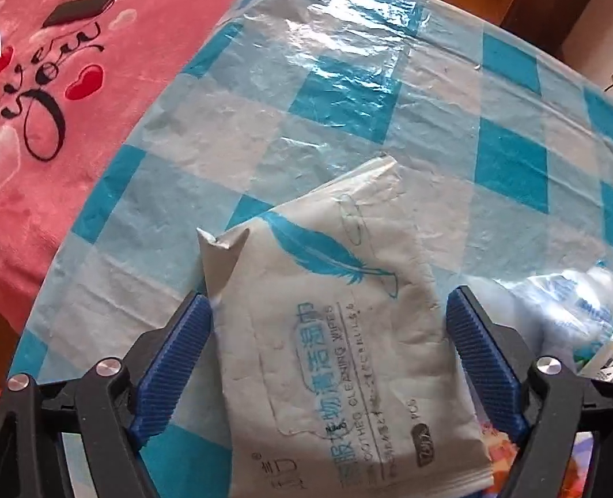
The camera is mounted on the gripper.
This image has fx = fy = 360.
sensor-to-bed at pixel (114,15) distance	14.5 in
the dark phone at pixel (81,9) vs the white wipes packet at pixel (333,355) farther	the dark phone
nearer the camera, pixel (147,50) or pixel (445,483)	pixel (445,483)
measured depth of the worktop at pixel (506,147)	7.6 in
